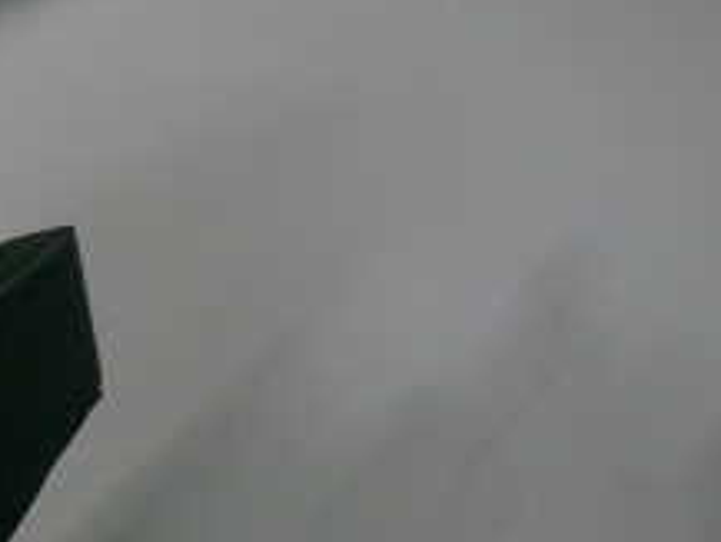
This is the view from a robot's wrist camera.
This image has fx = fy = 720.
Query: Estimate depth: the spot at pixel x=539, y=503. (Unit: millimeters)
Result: 123 millimeters.
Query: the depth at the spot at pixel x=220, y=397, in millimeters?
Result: 130 millimeters.
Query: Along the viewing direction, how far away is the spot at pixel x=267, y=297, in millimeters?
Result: 141 millimeters.
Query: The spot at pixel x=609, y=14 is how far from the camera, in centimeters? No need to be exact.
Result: 19 centimeters.
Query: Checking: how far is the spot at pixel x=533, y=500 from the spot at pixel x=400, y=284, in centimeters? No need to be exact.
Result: 5 centimeters.
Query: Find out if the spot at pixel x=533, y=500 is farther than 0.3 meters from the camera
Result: No.
